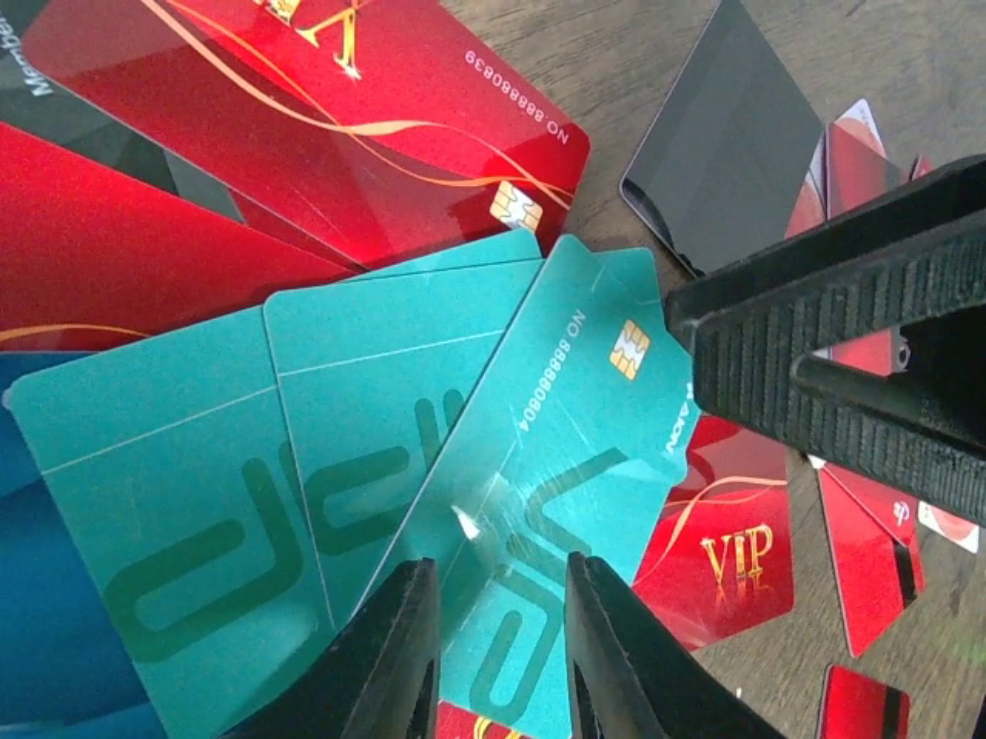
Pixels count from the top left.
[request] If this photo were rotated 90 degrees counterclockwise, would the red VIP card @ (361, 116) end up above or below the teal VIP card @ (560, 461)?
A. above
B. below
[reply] B
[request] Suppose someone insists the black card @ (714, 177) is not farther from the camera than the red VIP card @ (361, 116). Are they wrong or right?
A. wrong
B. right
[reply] A
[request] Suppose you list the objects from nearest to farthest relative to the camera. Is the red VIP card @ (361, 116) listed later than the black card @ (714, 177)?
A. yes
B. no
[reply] B
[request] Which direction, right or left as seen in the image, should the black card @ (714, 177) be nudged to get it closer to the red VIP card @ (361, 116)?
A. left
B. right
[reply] A
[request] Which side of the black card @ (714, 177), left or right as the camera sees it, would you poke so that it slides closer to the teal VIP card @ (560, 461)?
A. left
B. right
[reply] B
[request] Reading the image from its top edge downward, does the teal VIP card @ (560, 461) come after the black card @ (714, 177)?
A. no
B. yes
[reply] B
